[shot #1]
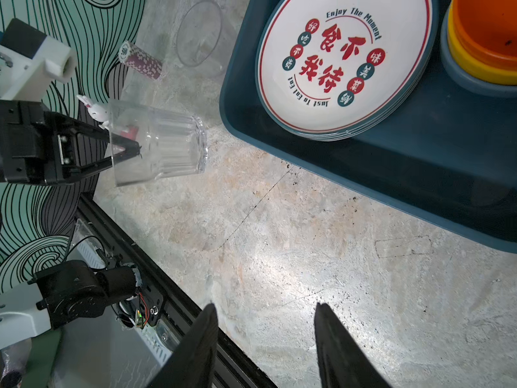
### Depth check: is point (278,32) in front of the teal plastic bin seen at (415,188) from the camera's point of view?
No.

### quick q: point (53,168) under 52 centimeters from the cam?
Yes.

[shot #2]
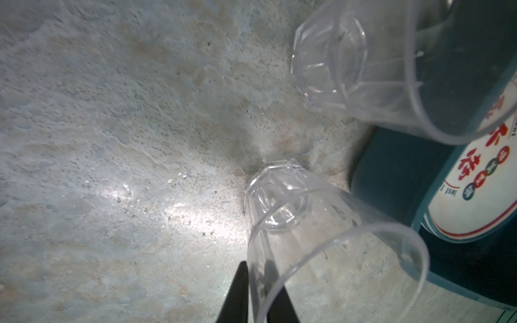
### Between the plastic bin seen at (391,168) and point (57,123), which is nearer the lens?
Point (57,123).

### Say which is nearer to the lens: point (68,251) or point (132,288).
Point (68,251).

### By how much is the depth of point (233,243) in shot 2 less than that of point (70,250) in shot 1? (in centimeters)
47 centimeters.

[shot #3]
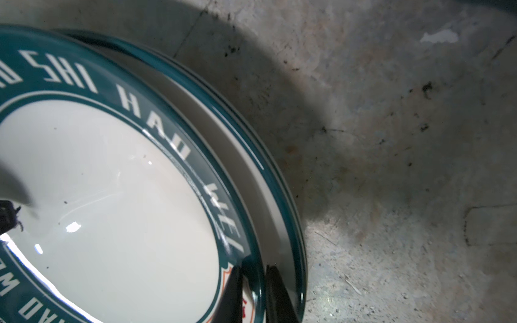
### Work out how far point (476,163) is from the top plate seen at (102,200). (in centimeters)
18 centimeters.

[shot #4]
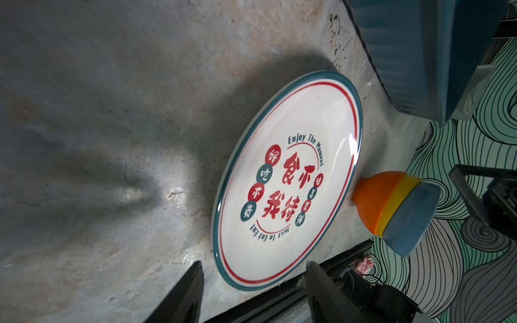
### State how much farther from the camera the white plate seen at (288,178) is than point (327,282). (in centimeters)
10 centimeters.

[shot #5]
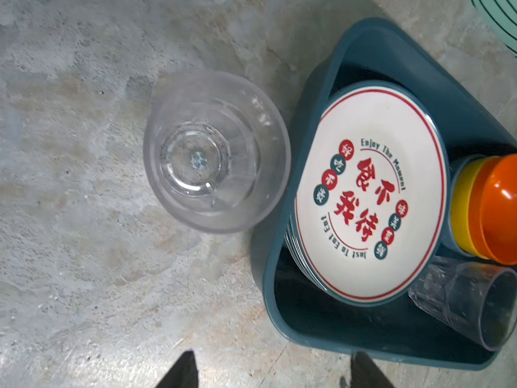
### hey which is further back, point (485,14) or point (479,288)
Point (485,14).

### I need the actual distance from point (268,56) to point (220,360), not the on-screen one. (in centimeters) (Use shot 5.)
26 centimeters.

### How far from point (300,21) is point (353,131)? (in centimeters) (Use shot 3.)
5 centimeters.

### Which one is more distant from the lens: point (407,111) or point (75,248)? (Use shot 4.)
Point (407,111).

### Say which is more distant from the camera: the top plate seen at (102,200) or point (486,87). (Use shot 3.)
The top plate seen at (102,200).

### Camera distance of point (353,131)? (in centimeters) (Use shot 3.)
9 centimeters.

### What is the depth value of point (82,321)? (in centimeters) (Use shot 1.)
58 centimeters.

